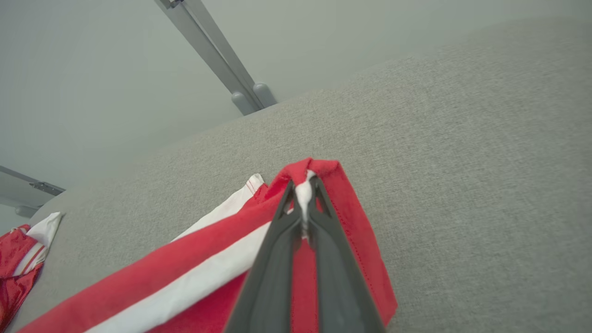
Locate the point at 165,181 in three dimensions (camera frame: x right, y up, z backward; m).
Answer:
(-0.189, -0.024, -0.328)

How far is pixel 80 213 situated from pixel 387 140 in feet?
1.64

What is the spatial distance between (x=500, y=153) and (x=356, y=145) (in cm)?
12.2

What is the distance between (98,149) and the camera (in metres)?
0.77

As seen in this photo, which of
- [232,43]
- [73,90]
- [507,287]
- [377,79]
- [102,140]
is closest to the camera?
[507,287]

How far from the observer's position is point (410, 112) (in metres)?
0.24

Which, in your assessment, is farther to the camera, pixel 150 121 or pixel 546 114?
pixel 150 121

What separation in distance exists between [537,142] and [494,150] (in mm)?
33

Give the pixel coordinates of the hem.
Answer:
[324, 171]

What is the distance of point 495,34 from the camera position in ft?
0.86

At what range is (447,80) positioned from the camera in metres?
0.25

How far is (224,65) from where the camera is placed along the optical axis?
55.4 cm

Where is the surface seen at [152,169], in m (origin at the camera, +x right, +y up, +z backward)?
(-0.228, -0.007, -0.361)

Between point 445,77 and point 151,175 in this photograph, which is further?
point 151,175

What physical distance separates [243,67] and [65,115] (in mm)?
555

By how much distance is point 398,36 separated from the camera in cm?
52.0

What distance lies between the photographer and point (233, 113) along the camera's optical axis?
2.218 ft

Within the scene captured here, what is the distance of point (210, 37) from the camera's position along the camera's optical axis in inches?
19.55
